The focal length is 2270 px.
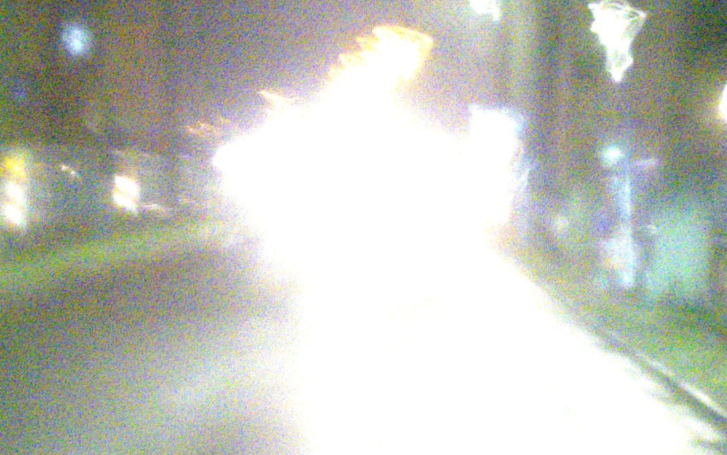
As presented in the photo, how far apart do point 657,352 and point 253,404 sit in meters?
5.55

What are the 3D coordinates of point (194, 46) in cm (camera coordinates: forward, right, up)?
(5572, -413, 440)

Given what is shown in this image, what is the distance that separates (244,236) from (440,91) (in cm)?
1009

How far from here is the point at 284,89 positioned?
7081 cm

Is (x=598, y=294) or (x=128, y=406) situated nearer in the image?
(x=128, y=406)

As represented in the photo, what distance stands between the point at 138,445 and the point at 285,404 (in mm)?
2561

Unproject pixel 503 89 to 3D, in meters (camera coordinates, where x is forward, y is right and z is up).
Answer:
(77.10, 4.77, 4.67)

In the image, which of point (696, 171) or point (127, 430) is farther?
point (696, 171)

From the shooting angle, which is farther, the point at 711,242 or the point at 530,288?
the point at 530,288

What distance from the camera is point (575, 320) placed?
79.0 feet

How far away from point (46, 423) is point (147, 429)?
0.82m

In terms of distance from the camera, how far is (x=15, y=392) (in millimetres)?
15665

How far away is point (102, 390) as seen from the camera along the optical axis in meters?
15.7

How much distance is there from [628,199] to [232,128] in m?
41.0

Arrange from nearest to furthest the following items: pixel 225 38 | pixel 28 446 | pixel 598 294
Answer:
pixel 28 446
pixel 598 294
pixel 225 38

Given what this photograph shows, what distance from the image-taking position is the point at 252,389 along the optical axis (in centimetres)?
1533

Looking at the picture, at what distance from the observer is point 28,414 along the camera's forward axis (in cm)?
1387

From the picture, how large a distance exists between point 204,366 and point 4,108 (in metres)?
13.1

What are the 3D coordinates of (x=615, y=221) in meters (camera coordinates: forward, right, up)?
(35.61, 3.97, 0.10)

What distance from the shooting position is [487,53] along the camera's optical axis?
77.1 m

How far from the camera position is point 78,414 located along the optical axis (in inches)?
546

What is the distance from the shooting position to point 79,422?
44.3 ft

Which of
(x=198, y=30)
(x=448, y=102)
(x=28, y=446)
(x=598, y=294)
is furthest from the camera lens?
(x=448, y=102)
